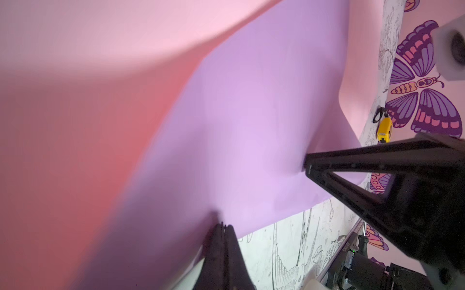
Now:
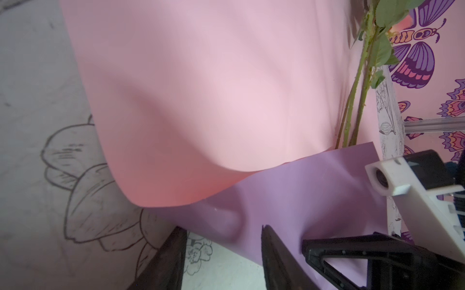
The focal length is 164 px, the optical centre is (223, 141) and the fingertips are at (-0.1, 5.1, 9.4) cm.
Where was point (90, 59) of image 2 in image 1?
out of view
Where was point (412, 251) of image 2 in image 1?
[459, 164]
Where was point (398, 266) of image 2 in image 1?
[428, 182]
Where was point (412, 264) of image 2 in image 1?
[453, 180]
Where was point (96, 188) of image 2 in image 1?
out of view
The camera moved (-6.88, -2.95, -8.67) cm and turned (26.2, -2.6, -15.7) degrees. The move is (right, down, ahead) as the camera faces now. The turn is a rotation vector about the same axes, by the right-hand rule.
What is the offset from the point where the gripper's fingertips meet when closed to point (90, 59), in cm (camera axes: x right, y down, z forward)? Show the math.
In image 1: out of view, so can't triangulate
Estimated depth ≈ 7.5 cm
Right of the camera ≈ -6.1 cm
Down from the camera ≈ -3.5 cm
From the fingertips = (right, down, depth) − fingertips = (-6.1, -3.5, 7.5) − (-0.1, 5.1, 9.4) = (-6.0, -8.6, -1.9) cm
Is that point where the fingertips would close? no
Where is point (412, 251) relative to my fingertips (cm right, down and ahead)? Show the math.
In image 1: (459, 164)
Lens distortion: small
Corrected for the turn = (459, 164) rotated by (-26.2, 2.6, 15.7) degrees = (541, 362)
Disparity in x = 541 − 412 = 129 px
Pixels from centre = 541 − 223 = 318 px
Depth = (focal length × move right − pixels from centre × move ahead) ÷ disparity = (164 × (-6.88) − 318 × (-8.67)) ÷ 129 = (-1128.32 − (-2757.06)) ÷ 129 = 1628.74 ÷ 129 = 12.6 cm
Right of the camera ≈ 14.6 cm
Down from the camera ≈ 8.0 cm
From the fingertips = (right, down, depth) − fingertips = (14.6, 8.0, 12.6) − (-0.1, 5.1, 9.4) = (14.7, 2.9, 3.2) cm
Is that point where the fingertips would close? no
